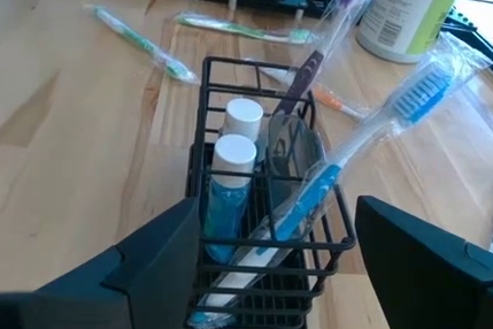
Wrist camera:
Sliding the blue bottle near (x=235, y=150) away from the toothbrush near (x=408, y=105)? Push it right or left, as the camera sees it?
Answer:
left
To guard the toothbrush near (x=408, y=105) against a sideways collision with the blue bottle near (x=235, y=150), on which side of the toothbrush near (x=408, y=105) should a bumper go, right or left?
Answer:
left
